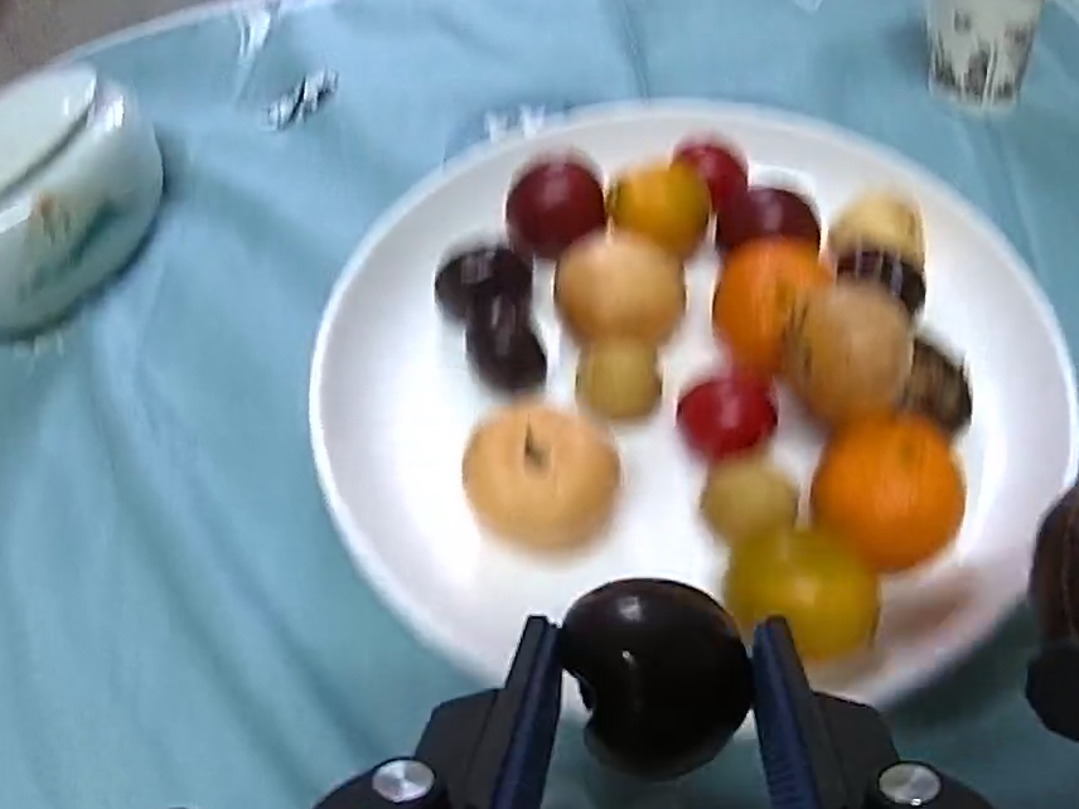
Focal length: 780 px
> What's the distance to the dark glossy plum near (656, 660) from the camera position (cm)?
About 11.0 centimetres.
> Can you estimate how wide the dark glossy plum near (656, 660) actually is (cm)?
About 2.6 centimetres.
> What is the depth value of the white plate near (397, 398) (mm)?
About 251 millimetres.
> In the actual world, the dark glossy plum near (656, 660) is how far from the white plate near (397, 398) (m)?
About 0.171 metres.
